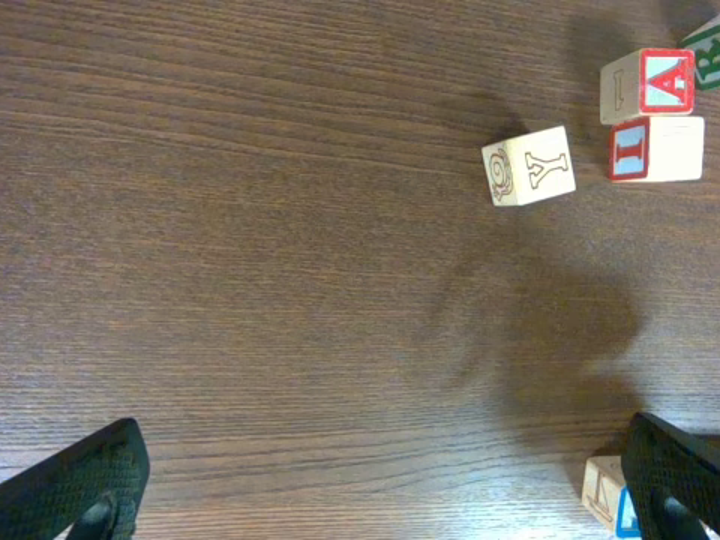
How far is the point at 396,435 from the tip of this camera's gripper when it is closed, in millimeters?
169

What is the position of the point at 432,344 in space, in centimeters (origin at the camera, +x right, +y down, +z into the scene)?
(3.8, 3.9, 25.2)

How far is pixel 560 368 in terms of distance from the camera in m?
0.264

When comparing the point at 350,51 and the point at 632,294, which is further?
the point at 632,294

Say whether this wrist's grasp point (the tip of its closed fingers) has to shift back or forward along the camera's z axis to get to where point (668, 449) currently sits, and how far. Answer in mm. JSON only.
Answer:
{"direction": "back", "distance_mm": 17}

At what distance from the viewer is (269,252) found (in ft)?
0.774

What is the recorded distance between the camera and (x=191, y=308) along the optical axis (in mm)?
234

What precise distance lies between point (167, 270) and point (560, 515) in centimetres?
25.3

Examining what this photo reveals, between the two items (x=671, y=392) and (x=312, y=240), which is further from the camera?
(x=671, y=392)

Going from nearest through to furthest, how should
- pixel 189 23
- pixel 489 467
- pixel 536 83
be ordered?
pixel 189 23 < pixel 536 83 < pixel 489 467

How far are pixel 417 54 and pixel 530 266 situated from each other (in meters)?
0.122

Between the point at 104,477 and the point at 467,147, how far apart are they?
21.0cm

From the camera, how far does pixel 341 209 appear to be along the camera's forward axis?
0.238m

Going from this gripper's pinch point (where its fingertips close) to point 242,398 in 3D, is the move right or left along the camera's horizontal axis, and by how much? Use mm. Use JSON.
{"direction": "left", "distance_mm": 62}

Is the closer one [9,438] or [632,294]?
[9,438]

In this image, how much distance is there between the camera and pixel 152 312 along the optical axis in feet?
0.761

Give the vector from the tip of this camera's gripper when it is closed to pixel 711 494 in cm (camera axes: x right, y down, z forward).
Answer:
(4.7, -0.1, -2.8)

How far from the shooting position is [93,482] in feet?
0.263

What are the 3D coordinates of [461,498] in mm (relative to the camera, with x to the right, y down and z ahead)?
(56, 126, 264)

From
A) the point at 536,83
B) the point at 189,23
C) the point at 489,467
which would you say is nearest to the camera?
the point at 189,23

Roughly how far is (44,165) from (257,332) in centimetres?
11.8

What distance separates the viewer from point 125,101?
22.0cm

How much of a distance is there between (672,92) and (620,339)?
5.20 inches

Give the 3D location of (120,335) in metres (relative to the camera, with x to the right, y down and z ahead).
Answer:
(-0.110, 0.030, 0.231)

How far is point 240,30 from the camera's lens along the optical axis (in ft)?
0.732

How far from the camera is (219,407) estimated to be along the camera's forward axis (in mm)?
241

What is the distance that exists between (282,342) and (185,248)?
0.064 metres
